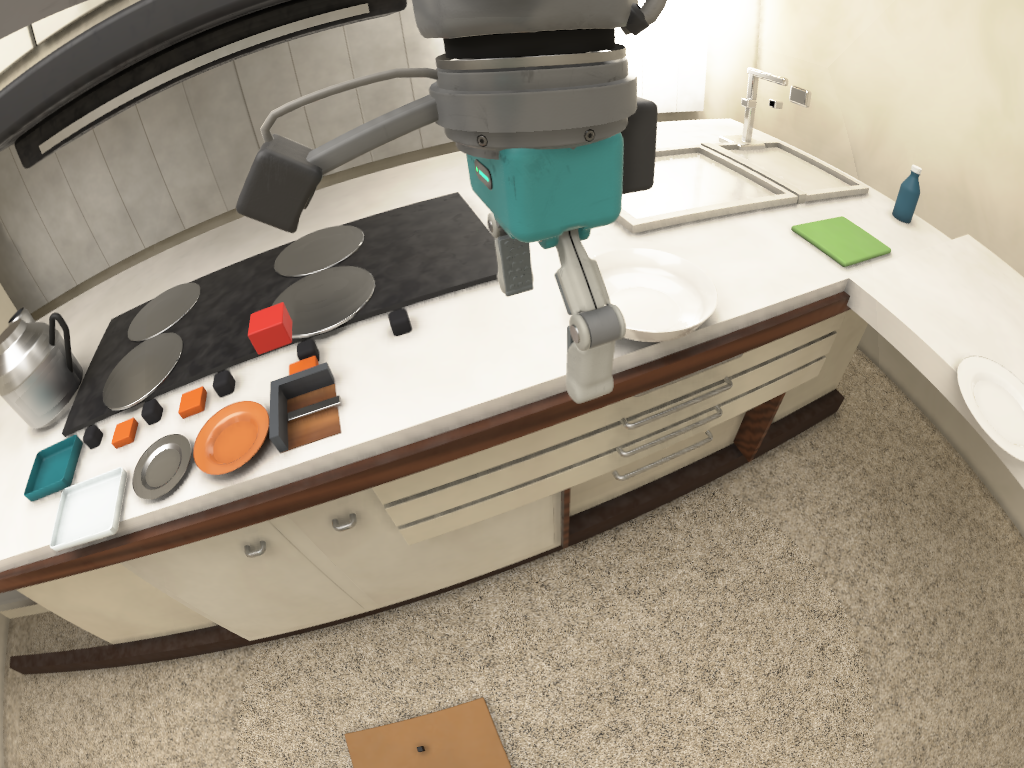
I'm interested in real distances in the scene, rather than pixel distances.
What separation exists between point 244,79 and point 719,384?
5.775 feet

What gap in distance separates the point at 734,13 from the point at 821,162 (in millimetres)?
1098

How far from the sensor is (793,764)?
839 millimetres

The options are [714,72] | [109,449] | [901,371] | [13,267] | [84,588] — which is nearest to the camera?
[109,449]

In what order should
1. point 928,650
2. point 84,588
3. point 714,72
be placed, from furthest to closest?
point 714,72
point 928,650
point 84,588

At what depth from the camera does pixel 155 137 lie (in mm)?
1169

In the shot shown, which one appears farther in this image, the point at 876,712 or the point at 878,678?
the point at 878,678

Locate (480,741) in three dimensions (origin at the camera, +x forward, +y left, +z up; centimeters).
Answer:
(102.2, 8.7, -98.2)

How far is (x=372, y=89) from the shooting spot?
1404mm

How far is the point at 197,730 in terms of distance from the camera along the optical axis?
99.3cm

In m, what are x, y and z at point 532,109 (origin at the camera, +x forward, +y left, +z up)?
(0.113, -0.006, 0.075)

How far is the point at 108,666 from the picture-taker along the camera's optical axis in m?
1.08

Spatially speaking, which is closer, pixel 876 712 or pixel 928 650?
pixel 876 712

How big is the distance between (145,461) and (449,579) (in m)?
0.89

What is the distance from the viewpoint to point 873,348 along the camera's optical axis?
183.4 cm

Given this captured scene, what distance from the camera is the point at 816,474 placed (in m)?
1.50

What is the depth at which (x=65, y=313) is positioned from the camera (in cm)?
110.3

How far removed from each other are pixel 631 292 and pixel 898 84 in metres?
1.77

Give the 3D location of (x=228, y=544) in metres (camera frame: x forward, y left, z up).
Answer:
(0.817, 0.595, -0.337)

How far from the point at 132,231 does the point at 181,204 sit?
0.25 meters

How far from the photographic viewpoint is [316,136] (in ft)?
4.74

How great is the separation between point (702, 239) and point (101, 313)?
1.68 meters
